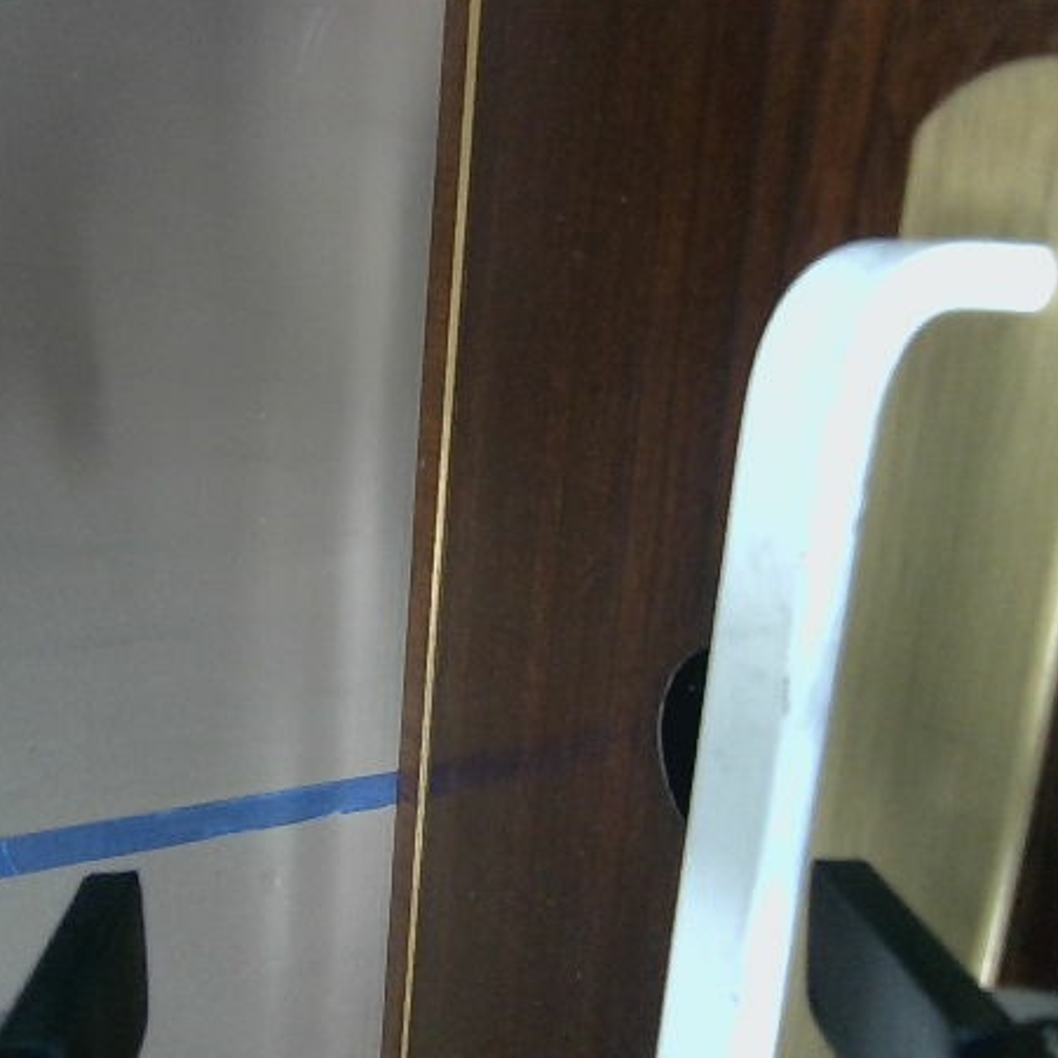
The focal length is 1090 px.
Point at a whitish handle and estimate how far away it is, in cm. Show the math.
Location: (763, 634)
Endpoints: (666, 979), (934, 246)
Apparent span = sqrt((934 - 666)^2 + (979 - 246)^2) = 780 px
Physical span: about 9.3 cm
Depth = focal length * physical span / apparent span = 1090 * 9.3 / 780 = 13.0 cm
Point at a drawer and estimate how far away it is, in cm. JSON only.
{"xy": [566, 402], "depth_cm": 21.8}
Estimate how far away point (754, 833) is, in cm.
12.5
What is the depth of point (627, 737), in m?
0.21
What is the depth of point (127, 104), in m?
0.23
